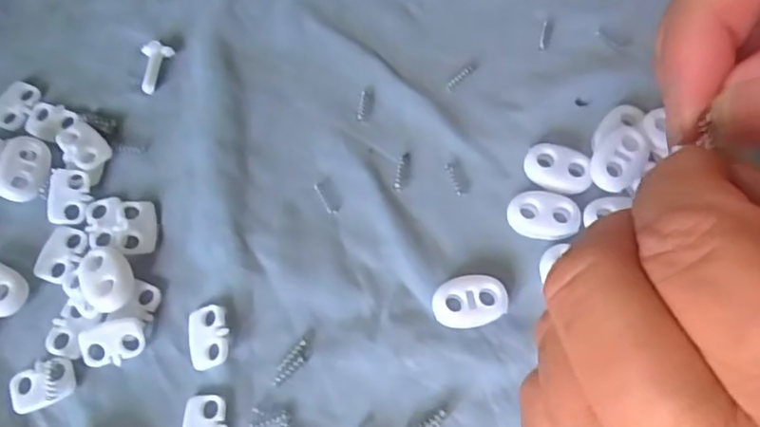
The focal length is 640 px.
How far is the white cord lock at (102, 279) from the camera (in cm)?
19.9
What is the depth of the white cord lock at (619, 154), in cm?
20.4
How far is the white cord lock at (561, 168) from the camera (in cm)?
20.8
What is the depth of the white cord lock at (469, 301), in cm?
19.4
